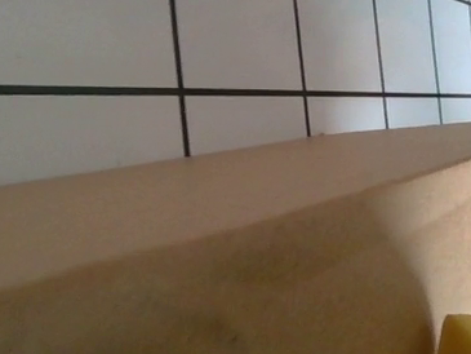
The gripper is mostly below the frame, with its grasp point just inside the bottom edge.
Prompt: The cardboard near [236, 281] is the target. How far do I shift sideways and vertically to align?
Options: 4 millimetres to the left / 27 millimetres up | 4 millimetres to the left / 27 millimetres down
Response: 4 millimetres to the left / 27 millimetres up

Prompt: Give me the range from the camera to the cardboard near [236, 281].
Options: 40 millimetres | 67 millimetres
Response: 67 millimetres

